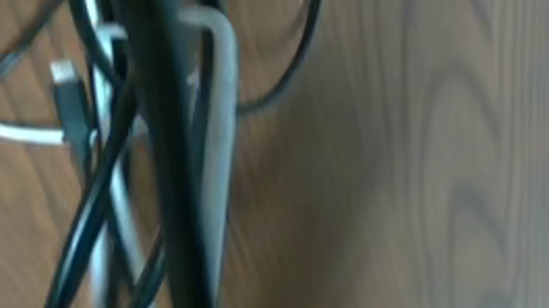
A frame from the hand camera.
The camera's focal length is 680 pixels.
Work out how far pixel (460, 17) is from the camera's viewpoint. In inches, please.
Around 15.5in
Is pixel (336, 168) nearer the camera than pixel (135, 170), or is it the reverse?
Pixel (135, 170)
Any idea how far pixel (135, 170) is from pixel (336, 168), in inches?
Around 5.4in
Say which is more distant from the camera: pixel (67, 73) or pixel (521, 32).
Pixel (521, 32)
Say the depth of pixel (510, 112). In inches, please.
Around 18.5in
